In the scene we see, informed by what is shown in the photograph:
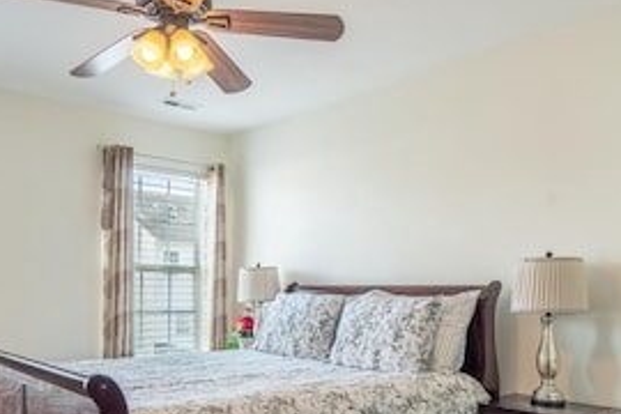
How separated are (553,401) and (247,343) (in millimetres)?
2404

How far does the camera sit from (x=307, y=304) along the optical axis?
13.3 feet

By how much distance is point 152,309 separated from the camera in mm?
4994

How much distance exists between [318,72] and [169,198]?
189cm

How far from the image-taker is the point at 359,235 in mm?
4488

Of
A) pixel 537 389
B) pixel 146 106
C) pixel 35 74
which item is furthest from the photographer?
pixel 146 106

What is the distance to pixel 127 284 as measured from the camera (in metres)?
4.57

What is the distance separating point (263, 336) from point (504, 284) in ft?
5.41

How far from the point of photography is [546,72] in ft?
11.9

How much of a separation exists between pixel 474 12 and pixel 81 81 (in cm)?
256

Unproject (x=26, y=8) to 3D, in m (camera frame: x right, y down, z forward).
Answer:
(-1.48, -1.00, 3.05)

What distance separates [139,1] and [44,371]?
1.55m

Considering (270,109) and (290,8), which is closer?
(290,8)

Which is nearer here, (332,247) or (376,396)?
(376,396)

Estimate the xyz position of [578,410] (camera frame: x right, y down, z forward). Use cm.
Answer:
(132, 104, 301)

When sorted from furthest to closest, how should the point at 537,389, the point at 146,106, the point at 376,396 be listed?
the point at 146,106 → the point at 537,389 → the point at 376,396

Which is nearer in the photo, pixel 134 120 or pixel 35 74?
pixel 35 74

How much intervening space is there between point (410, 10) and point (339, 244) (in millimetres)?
1880

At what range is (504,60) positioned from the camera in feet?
12.5

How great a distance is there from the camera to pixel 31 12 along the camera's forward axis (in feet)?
10.2

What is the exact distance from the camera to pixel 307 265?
4.86 metres

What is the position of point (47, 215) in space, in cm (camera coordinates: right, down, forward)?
(-204, 8, 436)

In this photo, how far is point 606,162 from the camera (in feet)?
11.0
